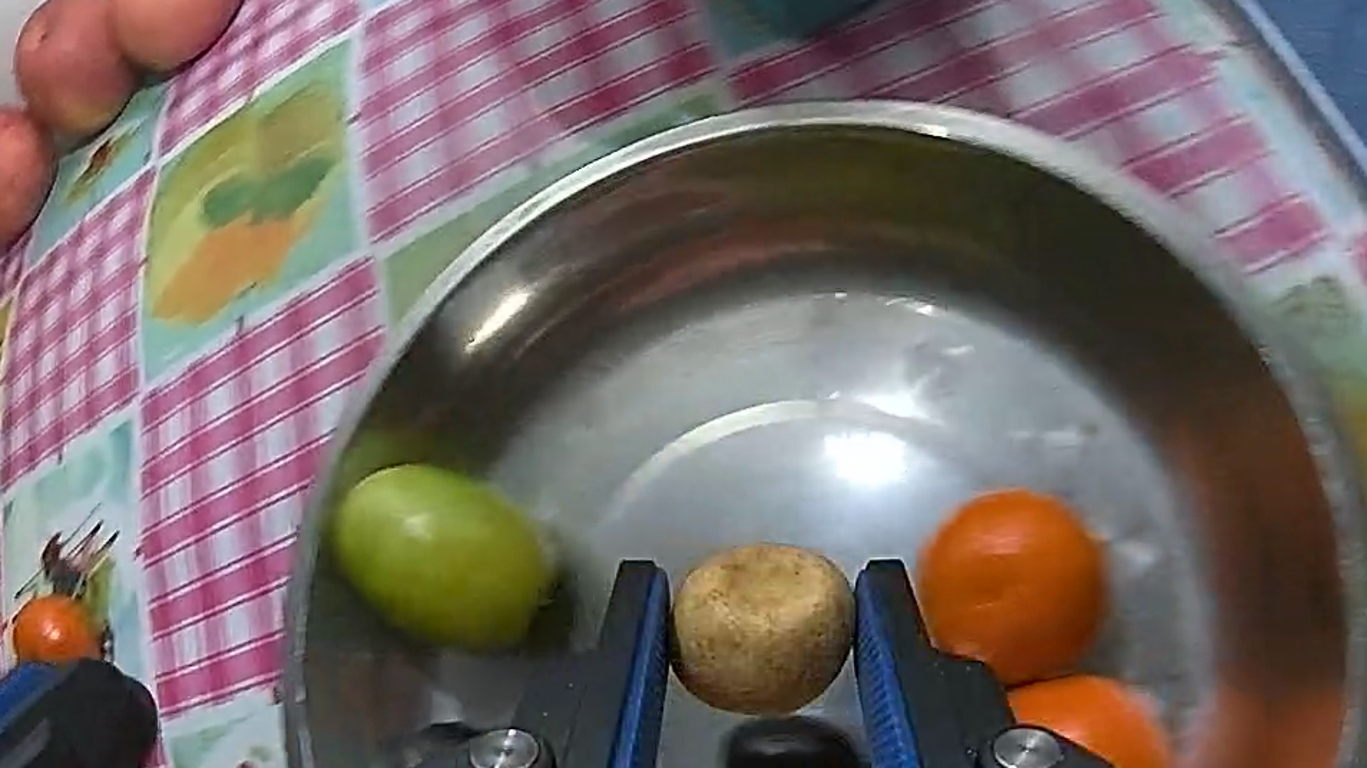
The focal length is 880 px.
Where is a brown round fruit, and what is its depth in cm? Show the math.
Location: (758, 615)
Edge pixels: (763, 545), (763, 714)
Span in the image = 714 − 545 = 169 px
Real span ≈ 2.3 cm
Distance from the camera = focal length × real span / span in the image = 880 × 2.3 / 169 = 12.0 cm
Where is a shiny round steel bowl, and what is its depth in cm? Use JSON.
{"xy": [783, 324], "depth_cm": 21.1}
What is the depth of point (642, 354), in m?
0.22
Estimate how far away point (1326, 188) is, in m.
0.18
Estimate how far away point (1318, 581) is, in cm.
13.3
